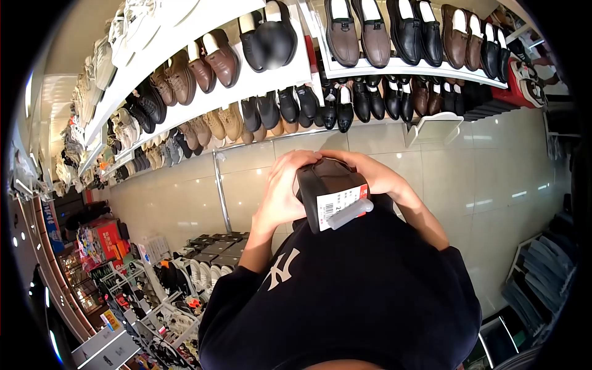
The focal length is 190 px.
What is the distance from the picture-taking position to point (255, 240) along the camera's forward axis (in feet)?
1.138

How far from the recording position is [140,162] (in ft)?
5.182

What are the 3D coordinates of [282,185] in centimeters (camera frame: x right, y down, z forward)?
(-2.3, -1.0, 29.1)

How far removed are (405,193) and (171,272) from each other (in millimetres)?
1640

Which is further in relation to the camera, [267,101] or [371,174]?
[267,101]

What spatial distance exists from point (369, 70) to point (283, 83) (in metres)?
0.507

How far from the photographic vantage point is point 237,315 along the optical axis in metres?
0.228

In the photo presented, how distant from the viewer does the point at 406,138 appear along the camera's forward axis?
1264 millimetres

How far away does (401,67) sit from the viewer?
47.9 cm

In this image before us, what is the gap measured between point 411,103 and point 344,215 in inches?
43.38

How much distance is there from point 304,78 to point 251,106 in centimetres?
47.2

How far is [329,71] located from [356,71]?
95 mm

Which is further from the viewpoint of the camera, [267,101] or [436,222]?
[267,101]

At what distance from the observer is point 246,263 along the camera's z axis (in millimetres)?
371

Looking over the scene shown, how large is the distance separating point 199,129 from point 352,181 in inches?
45.17

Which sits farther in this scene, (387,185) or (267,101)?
(267,101)

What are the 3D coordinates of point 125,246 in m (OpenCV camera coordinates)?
(-4.056, 1.295, 2.903)

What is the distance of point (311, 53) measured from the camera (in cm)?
78.4

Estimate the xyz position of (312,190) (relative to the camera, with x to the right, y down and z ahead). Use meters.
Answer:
(0.017, -0.002, 0.216)

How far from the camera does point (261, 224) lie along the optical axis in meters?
0.337

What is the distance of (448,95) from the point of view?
800 millimetres
